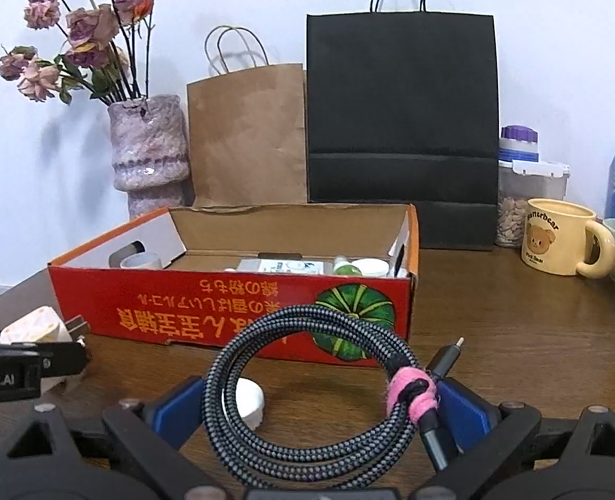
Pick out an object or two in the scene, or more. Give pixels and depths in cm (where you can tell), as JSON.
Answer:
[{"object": "coiled braided cable", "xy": [316, 394]}, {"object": "bear mug", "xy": [562, 243], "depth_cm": 39.6}]

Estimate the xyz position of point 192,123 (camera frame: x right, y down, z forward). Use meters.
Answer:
(-0.195, -0.218, 0.625)

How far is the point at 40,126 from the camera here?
0.742 meters

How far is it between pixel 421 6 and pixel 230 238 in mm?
465

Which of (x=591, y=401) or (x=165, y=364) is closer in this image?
(x=591, y=401)

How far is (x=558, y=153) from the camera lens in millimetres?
542

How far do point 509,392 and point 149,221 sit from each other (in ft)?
1.474

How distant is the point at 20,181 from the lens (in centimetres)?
80.6

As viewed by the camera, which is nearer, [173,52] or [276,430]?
[276,430]

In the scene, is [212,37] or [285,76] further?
[212,37]

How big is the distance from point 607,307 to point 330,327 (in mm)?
344

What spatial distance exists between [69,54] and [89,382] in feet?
1.550

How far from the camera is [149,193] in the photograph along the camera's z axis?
0.602 meters

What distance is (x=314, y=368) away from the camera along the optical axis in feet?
0.894

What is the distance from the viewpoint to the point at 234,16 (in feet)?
1.932

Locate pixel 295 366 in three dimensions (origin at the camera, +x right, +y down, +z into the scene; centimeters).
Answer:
(-0.9, 8.4, 27.6)

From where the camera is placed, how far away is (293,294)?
0.260m

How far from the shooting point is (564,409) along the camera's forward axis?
199 millimetres
